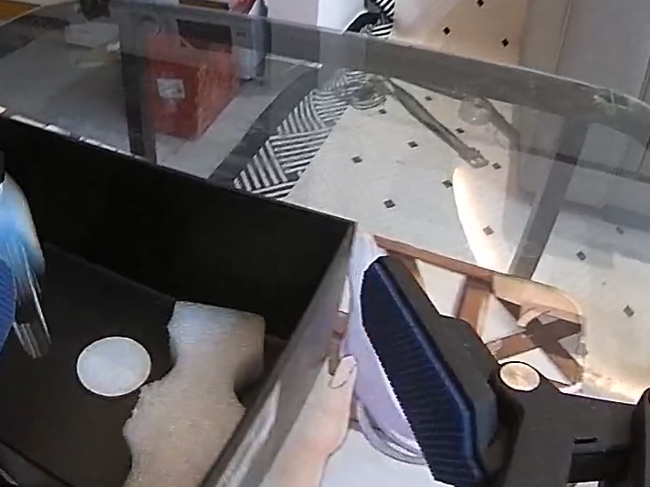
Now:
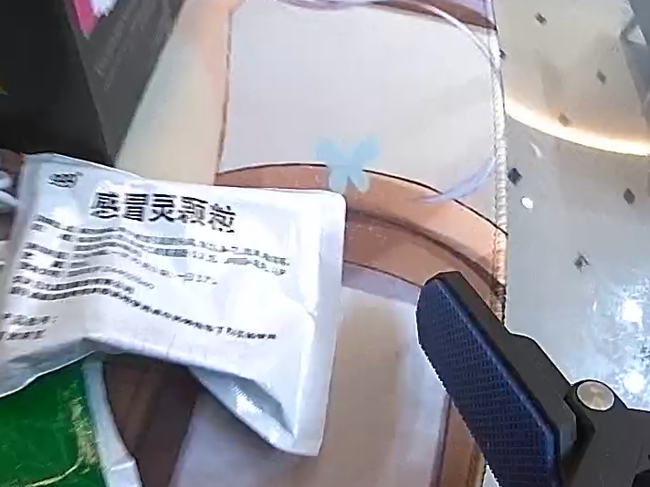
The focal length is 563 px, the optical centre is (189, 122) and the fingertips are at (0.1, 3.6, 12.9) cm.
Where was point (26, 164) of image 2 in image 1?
out of view
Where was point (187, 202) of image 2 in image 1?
out of view
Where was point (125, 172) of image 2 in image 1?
out of view
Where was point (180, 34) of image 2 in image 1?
[274, 475]
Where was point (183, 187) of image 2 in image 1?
out of view
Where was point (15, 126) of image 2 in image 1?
out of view
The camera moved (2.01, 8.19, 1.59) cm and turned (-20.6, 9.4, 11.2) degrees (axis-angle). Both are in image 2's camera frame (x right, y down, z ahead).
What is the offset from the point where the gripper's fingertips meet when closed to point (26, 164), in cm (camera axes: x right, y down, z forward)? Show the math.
In image 1: out of view, so can't triangulate
Depth by eye: about 15.1 cm
Right of the camera = (x - centre x) * depth / focal length = (26 - 189) * 15.1 / 563 = -4.4 cm
Down from the camera = (y - centre y) * depth / focal length = (164 - 122) * 15.1 / 563 = 1.1 cm
From the fingertips = (right, down, depth) - fingertips = (-4.4, 1.1, 15.1) - (0.1, 3.6, 12.9) = (-4.5, -2.5, 2.2) cm
Would the fingertips close on that exact spot? no
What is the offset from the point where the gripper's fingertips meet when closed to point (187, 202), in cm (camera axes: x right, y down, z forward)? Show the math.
In image 1: out of view, so can't triangulate
Depth by eye: about 13.6 cm
Right of the camera = (x - centre x) * depth / focal length = (187 - 189) * 13.6 / 563 = 0.0 cm
Down from the camera = (y - centre y) * depth / focal length = (202 - 122) * 13.6 / 563 = 1.9 cm
From the fingertips = (right, down, depth) - fingertips = (0.0, 1.9, 13.6) - (0.1, 3.6, 12.9) = (-0.1, -1.7, 0.7) cm
Would the fingertips close on that exact spot? maybe
